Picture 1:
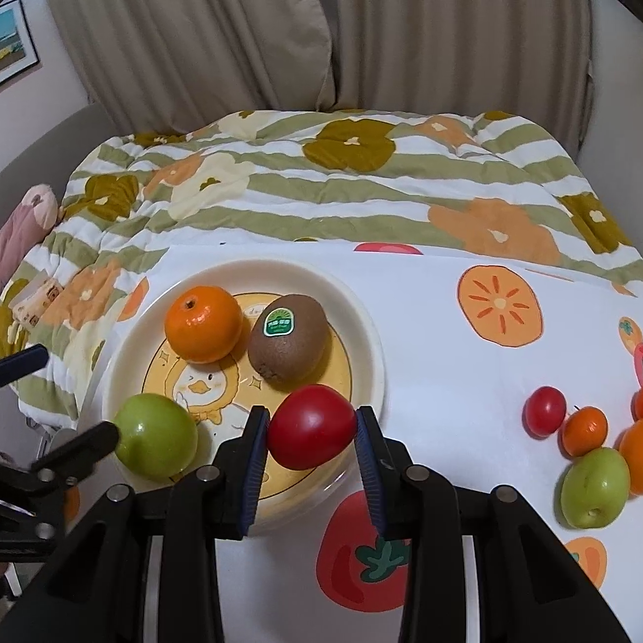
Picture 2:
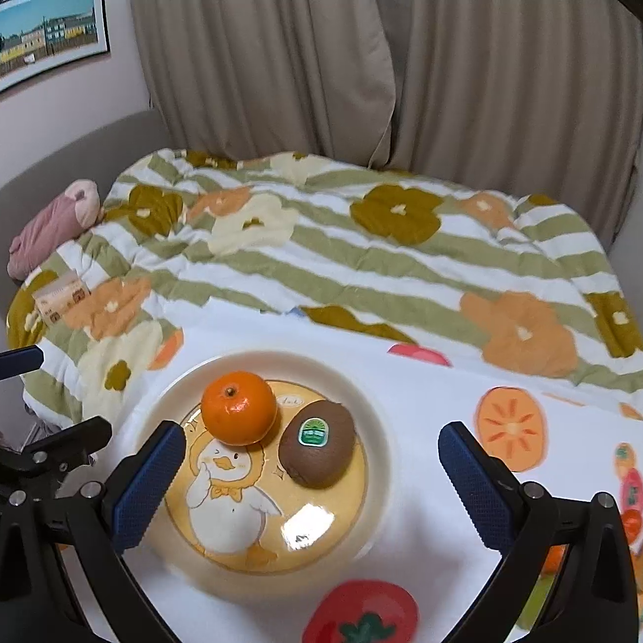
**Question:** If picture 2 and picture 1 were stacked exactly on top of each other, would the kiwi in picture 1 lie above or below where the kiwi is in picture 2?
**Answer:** Above

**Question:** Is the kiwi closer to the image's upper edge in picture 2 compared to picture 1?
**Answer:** No

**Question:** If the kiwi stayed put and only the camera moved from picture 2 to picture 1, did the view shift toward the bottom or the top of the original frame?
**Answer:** The bottom

